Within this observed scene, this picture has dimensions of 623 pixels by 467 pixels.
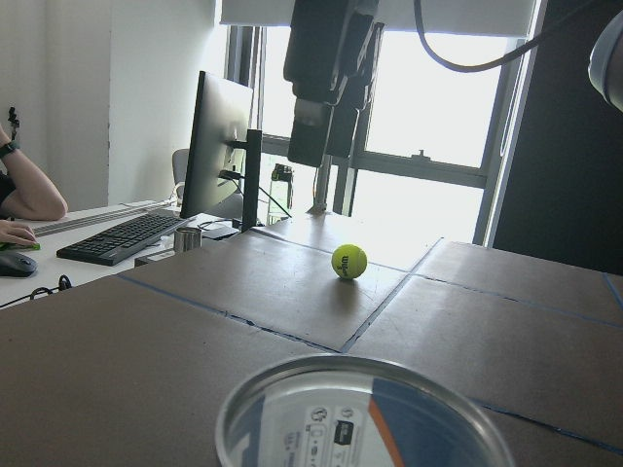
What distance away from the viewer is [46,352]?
49.9cm

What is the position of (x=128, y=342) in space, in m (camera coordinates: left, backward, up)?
(0.220, -0.541, -0.128)

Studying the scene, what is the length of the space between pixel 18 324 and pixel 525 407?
60.6 centimetres

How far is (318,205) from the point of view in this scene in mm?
1472

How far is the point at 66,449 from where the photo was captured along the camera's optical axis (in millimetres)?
370

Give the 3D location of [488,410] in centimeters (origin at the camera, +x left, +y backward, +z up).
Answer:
(-19.5, -50.0, -19.2)

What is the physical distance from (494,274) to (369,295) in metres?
0.37

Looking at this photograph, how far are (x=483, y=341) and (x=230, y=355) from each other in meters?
0.38

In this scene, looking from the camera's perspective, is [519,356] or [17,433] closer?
[17,433]

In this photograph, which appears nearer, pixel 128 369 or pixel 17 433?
pixel 17 433

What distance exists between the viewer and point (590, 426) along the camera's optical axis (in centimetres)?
49.1

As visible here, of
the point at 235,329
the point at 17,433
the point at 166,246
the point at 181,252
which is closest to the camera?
the point at 17,433

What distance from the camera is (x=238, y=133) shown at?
1.36m

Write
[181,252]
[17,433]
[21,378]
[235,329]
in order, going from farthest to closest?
[181,252]
[235,329]
[21,378]
[17,433]

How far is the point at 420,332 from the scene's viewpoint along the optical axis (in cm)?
67.0

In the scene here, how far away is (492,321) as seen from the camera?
2.444 feet

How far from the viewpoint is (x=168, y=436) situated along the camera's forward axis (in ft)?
1.31

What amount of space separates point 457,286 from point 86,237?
942 millimetres

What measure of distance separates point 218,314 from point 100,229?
2.657 ft

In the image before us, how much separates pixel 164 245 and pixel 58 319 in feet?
2.18

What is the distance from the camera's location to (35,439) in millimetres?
375

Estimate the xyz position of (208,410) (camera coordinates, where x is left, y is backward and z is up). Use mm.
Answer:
(100, -441, -169)

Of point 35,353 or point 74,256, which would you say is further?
point 74,256
